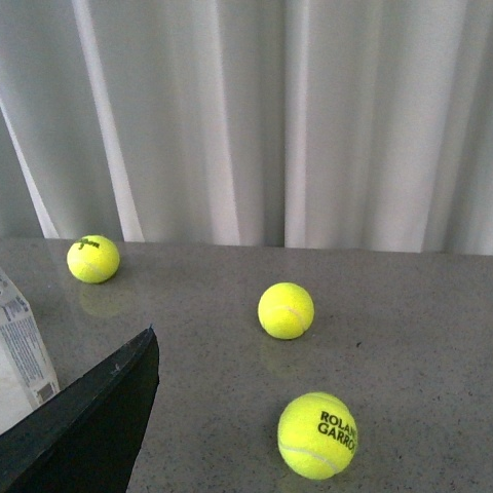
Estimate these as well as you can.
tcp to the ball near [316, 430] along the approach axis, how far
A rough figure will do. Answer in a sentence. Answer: Only counting the approach direction, the ball near [316, 430] is forward of the fingertip plane by 14 cm.
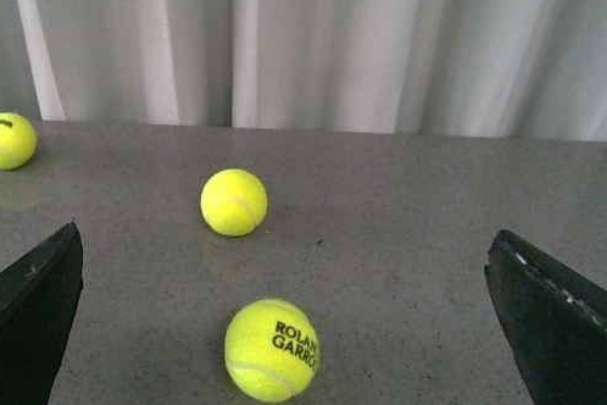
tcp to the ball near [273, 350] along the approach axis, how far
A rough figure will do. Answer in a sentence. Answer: Only counting the approach direction, the ball near [273, 350] is forward of the fingertip plane by 13 cm.
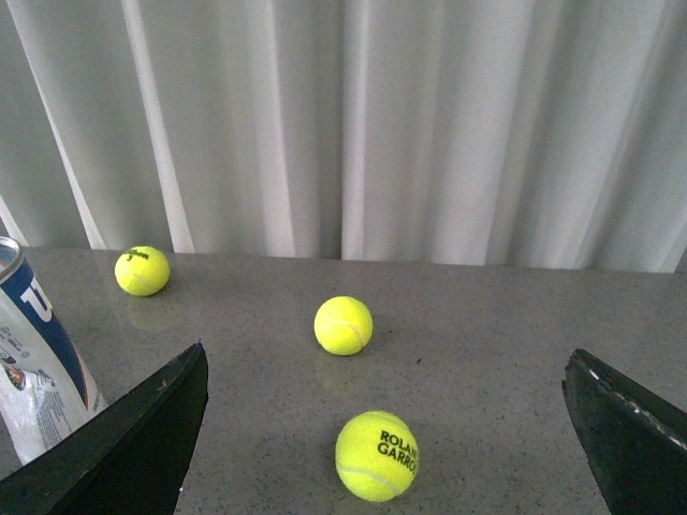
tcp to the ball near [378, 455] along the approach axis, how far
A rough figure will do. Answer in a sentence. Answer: Only counting the approach direction, the ball near [378, 455] is forward of the fingertip plane by 13 cm.
